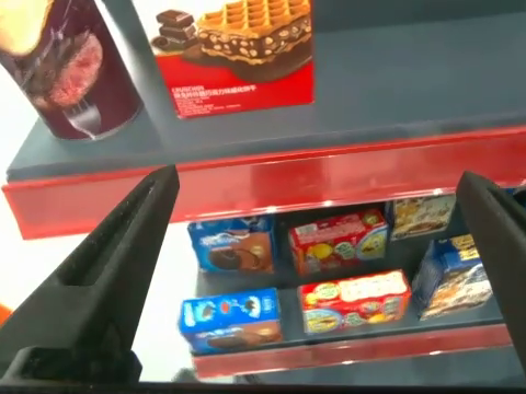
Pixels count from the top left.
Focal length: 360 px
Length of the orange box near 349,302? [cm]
14
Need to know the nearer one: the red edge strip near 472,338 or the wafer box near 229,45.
wafer box
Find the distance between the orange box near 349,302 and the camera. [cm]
45
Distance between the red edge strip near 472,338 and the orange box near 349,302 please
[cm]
20
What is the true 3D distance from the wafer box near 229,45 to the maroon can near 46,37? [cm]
9
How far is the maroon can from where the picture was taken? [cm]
18
